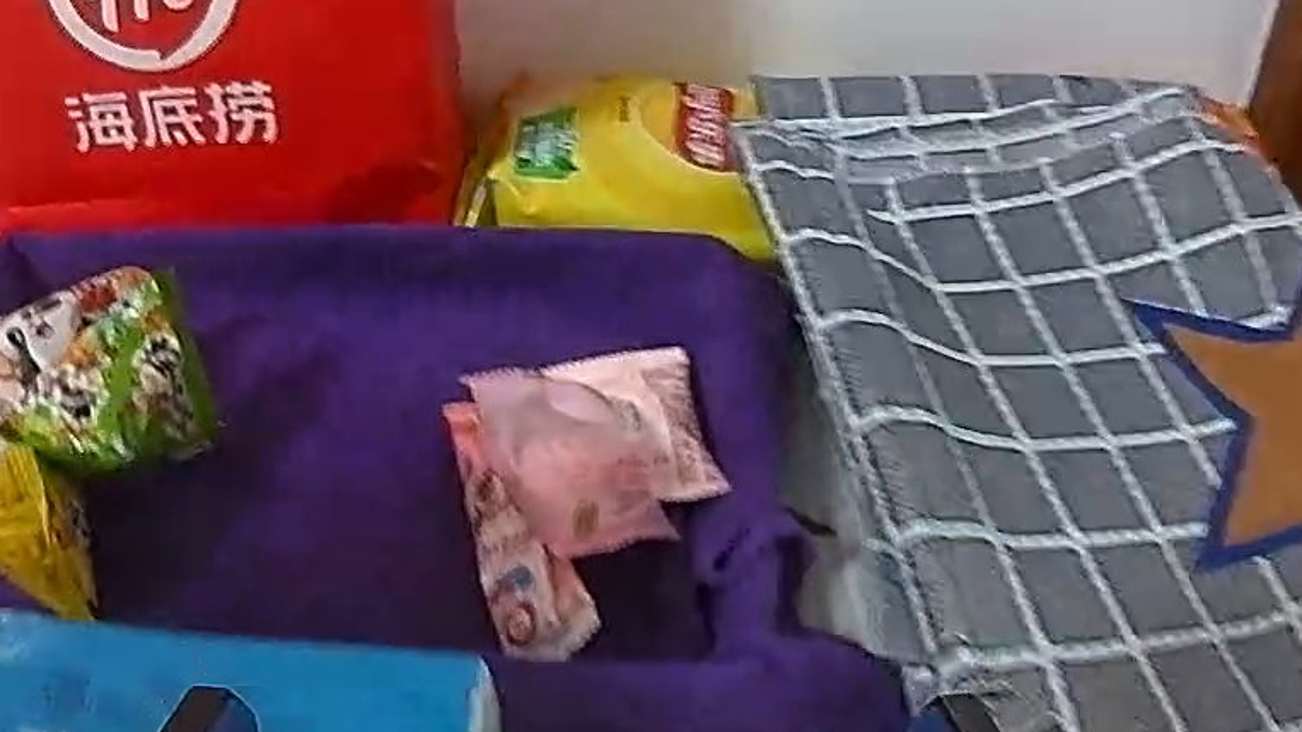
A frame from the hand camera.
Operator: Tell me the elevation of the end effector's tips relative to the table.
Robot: 0.16 m
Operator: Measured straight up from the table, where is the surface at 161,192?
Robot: 0.05 m
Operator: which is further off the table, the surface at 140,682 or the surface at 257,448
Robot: The surface at 140,682
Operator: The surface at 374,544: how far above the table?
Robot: 0.00 m
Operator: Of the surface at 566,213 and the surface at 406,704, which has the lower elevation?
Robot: The surface at 566,213
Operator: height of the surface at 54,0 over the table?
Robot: 0.15 m
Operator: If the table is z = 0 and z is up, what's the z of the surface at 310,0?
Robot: 0.14 m
